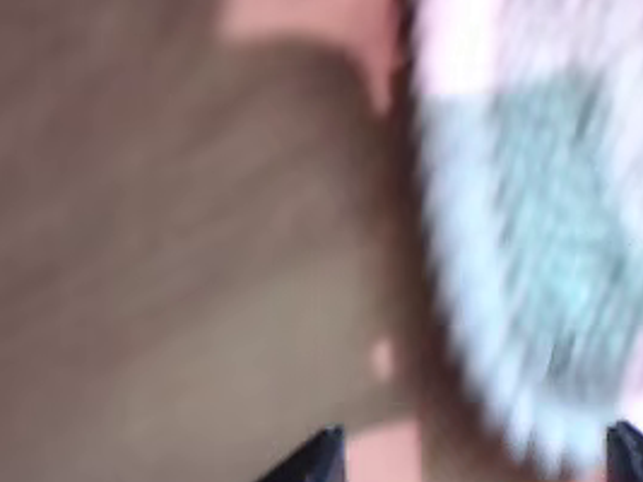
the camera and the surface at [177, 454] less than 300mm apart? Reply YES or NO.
YES

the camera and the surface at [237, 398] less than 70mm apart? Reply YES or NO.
NO

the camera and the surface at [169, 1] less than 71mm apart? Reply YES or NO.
NO

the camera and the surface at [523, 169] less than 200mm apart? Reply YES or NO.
YES

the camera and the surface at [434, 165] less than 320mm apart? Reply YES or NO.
YES

